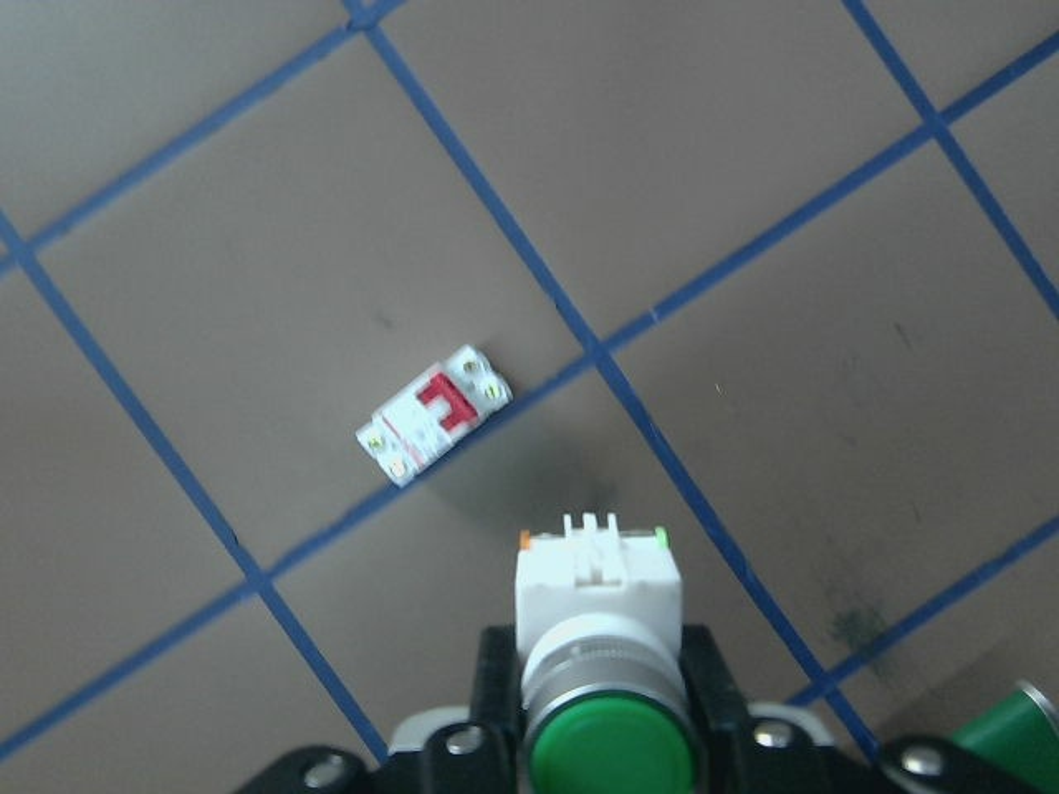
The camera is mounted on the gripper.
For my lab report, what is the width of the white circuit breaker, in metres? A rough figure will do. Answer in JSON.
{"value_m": 0.04}
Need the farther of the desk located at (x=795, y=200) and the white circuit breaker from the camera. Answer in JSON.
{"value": "desk"}
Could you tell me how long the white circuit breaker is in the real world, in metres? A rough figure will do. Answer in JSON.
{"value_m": 0.08}
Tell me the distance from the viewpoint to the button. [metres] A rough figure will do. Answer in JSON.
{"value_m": 0.13}
